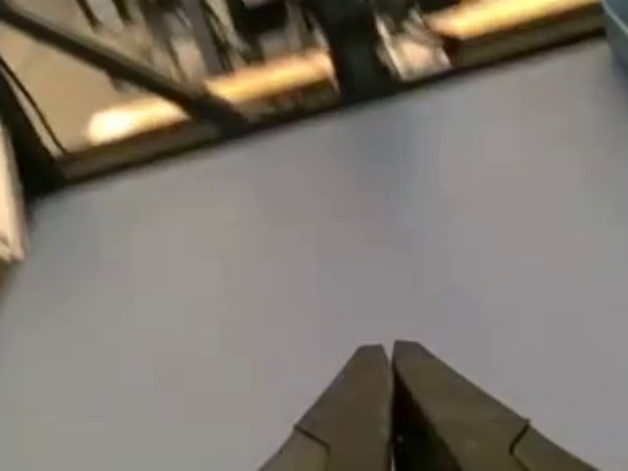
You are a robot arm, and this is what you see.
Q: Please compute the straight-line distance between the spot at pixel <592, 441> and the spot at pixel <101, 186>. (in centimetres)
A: 54
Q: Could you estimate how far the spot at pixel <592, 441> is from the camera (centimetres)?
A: 31
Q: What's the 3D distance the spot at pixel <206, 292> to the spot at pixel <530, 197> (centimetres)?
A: 25
